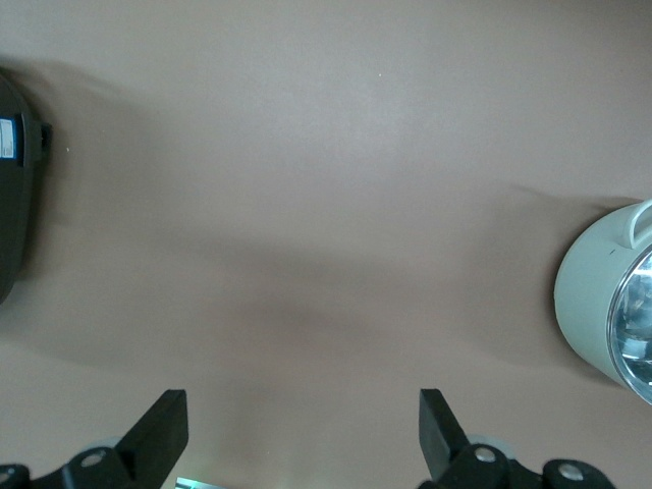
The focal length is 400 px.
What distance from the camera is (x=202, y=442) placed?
62.5 centimetres

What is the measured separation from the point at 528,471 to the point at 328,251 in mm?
464

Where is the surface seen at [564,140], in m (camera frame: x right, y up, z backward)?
(0.319, 0.147, -0.529)

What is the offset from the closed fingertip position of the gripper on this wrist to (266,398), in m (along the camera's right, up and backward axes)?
(-0.087, -0.170, -0.444)

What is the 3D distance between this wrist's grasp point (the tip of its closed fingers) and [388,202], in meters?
0.42

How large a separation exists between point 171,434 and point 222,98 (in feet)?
1.58

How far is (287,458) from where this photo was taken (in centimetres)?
62.9

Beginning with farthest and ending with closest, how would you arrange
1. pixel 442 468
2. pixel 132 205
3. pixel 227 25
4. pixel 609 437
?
pixel 609 437
pixel 132 205
pixel 227 25
pixel 442 468

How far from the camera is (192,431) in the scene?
0.62 m

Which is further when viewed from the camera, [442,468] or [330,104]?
[330,104]

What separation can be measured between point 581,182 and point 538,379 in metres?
0.30

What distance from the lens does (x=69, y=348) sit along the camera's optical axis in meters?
0.60

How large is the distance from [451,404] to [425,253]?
244mm

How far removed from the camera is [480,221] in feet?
1.81

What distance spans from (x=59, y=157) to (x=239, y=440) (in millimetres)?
497

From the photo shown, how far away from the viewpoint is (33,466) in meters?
0.64

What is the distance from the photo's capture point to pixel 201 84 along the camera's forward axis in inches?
20.59

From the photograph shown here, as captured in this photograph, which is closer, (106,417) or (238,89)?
(238,89)

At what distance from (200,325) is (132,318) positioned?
0.333ft

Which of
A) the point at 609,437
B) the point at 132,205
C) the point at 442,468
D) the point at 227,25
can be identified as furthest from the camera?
the point at 609,437

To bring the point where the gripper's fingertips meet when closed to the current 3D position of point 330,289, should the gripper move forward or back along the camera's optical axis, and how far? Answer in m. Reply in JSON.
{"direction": "forward", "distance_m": 0.410}

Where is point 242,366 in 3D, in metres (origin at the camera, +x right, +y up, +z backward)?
(-0.131, -0.178, -0.599)

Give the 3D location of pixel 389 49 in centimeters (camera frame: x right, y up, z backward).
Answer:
(7.9, 26.0, -51.1)

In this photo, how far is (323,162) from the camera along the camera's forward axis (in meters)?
0.54

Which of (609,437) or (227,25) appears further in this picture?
(609,437)

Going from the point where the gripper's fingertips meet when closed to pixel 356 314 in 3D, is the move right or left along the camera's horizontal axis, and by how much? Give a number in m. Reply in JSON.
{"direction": "right", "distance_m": 0.050}

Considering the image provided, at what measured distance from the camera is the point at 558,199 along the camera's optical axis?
544 millimetres
